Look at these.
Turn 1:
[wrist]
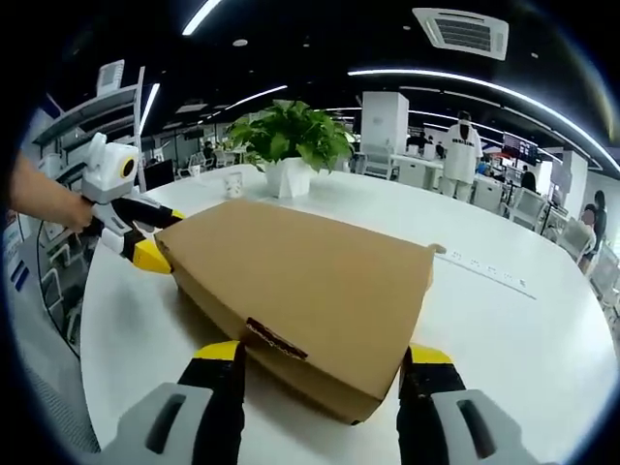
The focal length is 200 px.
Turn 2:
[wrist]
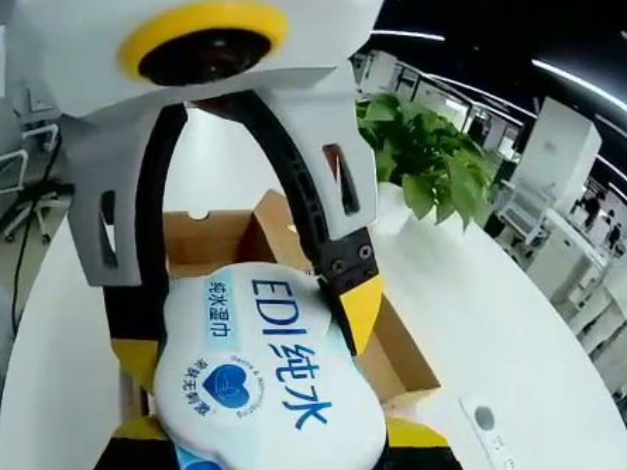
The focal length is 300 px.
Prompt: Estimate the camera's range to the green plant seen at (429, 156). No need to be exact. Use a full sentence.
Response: The green plant seen at (429, 156) has a depth from the camera of 518 mm.

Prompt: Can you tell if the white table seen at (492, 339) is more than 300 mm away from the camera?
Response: yes

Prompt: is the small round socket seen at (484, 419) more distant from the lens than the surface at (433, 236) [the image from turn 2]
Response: no

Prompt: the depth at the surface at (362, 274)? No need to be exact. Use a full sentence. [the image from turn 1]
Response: Measured from the camera, the surface at (362, 274) is 133 mm away.

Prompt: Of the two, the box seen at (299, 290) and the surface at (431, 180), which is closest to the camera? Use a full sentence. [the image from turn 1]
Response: In the depth comparison of the box seen at (299, 290) and the surface at (431, 180), the closer one is the box seen at (299, 290).

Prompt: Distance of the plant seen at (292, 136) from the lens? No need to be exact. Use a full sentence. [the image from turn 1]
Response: The camera is separated from the plant seen at (292, 136) by 496 mm.

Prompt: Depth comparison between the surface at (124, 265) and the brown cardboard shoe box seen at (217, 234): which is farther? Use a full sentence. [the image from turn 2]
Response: When the surface at (124, 265) and the brown cardboard shoe box seen at (217, 234) are compared by camera distance, the farther is the brown cardboard shoe box seen at (217, 234).

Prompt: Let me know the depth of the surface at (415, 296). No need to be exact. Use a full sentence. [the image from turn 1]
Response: The camera sees the surface at (415, 296) at a depth of 115 mm.

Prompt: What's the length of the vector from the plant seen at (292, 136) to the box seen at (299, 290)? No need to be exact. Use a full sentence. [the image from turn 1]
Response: A straight line from the plant seen at (292, 136) to the box seen at (299, 290) would be 508 mm long.

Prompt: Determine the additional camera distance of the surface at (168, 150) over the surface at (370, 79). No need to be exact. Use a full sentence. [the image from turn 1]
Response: The offset in depth of the surface at (168, 150) relative to the surface at (370, 79) is 974 mm.

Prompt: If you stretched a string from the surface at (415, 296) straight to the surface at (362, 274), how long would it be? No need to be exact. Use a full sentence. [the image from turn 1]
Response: The surface at (415, 296) and the surface at (362, 274) are 38 mm apart.

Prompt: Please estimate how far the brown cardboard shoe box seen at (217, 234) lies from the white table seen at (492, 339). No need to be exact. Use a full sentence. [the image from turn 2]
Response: distance from the brown cardboard shoe box seen at (217, 234) to the white table seen at (492, 339) is roughly 512 mm

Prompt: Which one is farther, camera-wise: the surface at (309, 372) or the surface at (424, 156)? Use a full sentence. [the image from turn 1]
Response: Comparing the surface at (424, 156) and the surface at (309, 372), the more distant object is the surface at (424, 156).

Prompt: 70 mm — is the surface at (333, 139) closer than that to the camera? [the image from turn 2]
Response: no

